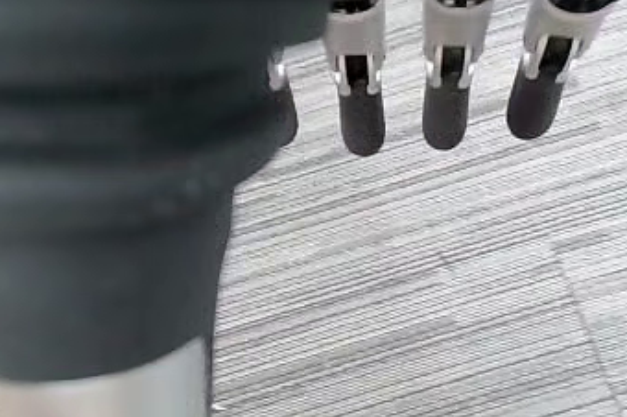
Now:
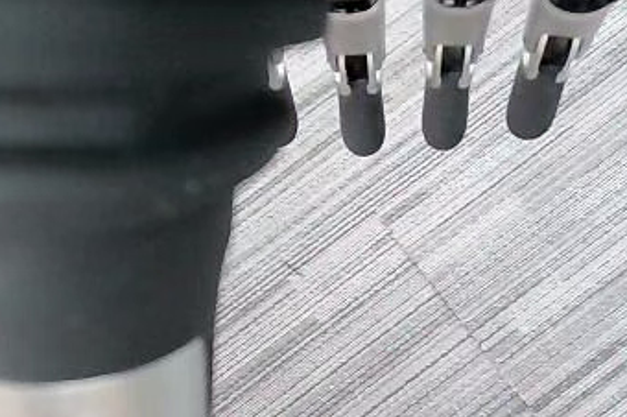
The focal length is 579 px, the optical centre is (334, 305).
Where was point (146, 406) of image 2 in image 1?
on the gripper
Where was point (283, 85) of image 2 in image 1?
on the gripper
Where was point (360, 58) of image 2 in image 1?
on the gripper
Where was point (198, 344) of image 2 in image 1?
on the gripper
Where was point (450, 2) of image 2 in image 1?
on the gripper
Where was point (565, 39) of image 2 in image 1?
on the gripper
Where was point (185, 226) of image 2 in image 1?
on the gripper
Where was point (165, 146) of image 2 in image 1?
on the gripper
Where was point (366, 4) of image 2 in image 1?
on the gripper
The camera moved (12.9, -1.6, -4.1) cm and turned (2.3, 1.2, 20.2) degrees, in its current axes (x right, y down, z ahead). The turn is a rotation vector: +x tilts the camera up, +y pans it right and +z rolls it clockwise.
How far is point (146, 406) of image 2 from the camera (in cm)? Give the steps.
Match in image 1: it moves with the camera, so can't triangulate
Depth by eye ≈ 7.0 cm
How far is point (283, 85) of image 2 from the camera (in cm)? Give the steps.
Match in image 1: it moves with the camera, so can't triangulate
Depth by eye ≈ 6.7 cm
